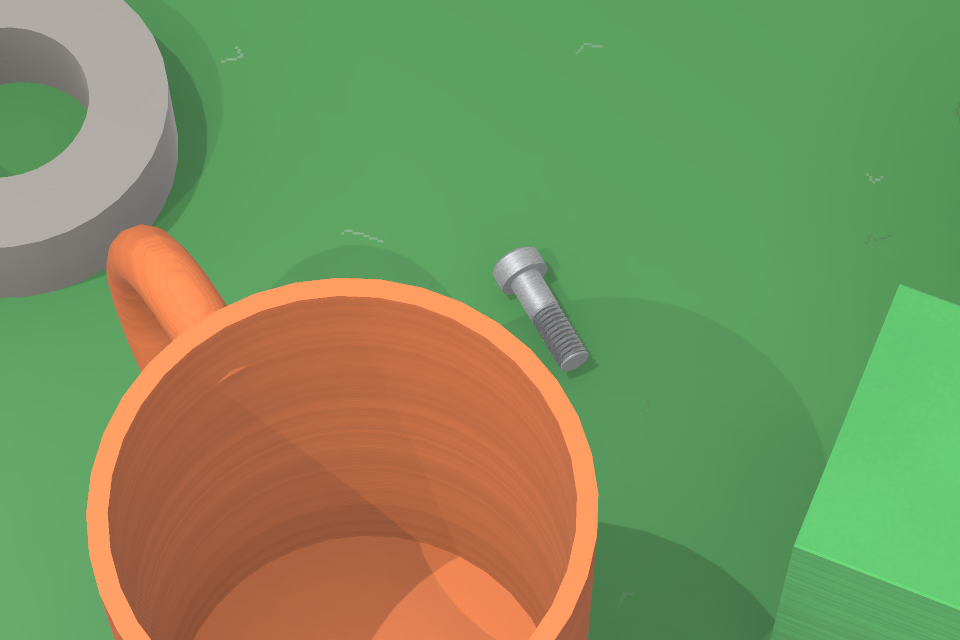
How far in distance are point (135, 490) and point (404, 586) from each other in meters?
0.083

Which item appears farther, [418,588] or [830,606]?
[418,588]

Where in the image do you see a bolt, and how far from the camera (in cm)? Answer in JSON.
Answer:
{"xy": [540, 304], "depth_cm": 51.0}

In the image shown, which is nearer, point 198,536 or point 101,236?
point 198,536

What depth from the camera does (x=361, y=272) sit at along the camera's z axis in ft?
1.712

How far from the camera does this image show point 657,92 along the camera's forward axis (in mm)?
539

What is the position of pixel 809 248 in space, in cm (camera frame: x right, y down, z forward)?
(6.1, -1.3, 52.4)

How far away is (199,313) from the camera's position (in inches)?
16.74

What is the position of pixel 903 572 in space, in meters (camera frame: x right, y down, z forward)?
(0.065, 0.039, 0.439)

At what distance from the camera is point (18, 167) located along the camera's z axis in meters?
0.532

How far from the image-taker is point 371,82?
541mm

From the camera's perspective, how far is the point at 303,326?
42.1 centimetres

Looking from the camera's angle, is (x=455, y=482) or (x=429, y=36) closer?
(x=455, y=482)

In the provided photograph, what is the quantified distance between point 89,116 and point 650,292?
10.7 cm

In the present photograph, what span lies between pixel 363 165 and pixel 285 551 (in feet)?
0.267

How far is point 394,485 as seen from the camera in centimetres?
47.4

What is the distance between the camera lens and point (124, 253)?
437mm
